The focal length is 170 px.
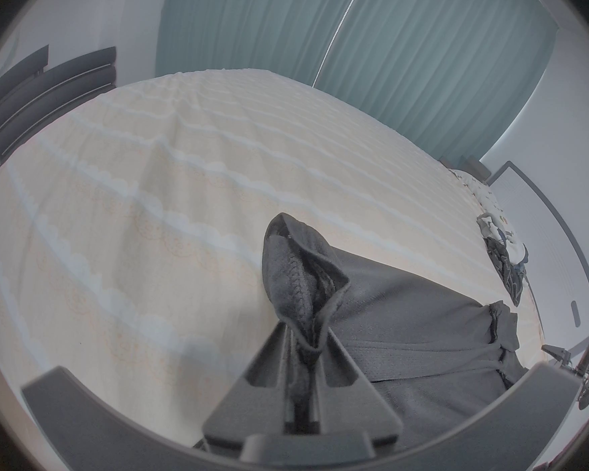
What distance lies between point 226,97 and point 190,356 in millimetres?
466

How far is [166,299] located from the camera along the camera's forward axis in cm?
9.5

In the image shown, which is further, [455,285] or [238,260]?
[455,285]

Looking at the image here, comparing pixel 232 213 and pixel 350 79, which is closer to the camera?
pixel 232 213

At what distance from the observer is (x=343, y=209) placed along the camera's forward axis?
0.685 ft

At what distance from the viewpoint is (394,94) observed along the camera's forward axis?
978mm

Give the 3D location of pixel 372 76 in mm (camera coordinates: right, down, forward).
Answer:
(577, -1189, 928)

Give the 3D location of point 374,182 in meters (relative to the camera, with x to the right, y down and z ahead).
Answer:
(0.143, -0.095, 0.287)

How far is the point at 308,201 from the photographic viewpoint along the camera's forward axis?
0.193 meters

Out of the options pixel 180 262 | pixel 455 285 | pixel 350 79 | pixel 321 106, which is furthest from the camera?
pixel 350 79

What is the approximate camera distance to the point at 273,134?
26.2 centimetres

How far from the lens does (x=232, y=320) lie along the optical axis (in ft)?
0.340

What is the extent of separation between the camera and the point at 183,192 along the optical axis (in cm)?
14.4

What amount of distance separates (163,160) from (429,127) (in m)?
1.789

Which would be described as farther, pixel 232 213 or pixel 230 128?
pixel 230 128

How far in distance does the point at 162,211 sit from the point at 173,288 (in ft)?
0.225

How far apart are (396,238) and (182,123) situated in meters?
0.352

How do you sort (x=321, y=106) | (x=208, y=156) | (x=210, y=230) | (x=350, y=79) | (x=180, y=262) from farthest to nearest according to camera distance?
(x=350, y=79) > (x=321, y=106) > (x=208, y=156) > (x=210, y=230) > (x=180, y=262)

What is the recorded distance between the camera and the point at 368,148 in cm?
40.1

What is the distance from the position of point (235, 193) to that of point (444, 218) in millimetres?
460

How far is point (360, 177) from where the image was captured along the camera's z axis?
277mm

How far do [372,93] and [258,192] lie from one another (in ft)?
4.897

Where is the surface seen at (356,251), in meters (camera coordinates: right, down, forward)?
(0.064, 0.017, 0.175)
